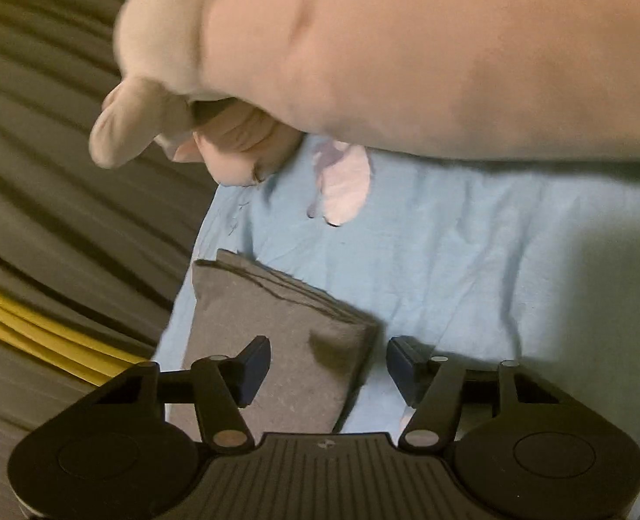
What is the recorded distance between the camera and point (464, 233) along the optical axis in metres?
0.153

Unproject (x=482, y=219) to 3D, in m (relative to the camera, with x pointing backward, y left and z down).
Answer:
(-0.146, -0.081, -0.021)

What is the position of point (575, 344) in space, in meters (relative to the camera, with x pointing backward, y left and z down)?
(-0.089, -0.096, 0.031)

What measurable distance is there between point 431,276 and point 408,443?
11.7 cm

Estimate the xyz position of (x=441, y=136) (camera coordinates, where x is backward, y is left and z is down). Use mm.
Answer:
(-121, -51, -52)

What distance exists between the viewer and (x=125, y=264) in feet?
3.736

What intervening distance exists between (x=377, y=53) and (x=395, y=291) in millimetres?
124

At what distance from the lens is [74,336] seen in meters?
0.961

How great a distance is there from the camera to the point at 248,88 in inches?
7.18

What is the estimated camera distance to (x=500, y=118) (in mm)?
96

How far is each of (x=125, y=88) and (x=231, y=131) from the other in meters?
0.134

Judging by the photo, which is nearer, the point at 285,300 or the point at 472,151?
the point at 472,151

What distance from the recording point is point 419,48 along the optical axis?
0.287 feet

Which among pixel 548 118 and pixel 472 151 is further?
pixel 472 151

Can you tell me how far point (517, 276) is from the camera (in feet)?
0.389

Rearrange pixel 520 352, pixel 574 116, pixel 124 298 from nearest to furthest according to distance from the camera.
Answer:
pixel 574 116 < pixel 520 352 < pixel 124 298

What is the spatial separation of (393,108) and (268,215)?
262 millimetres

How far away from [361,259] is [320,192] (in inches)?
3.78

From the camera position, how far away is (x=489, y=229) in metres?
0.140

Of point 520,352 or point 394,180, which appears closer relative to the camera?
point 520,352

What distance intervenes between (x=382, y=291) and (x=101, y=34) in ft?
4.998

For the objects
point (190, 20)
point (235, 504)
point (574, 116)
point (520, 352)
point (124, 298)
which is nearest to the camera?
point (235, 504)

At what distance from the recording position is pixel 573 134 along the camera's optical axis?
0.269 ft
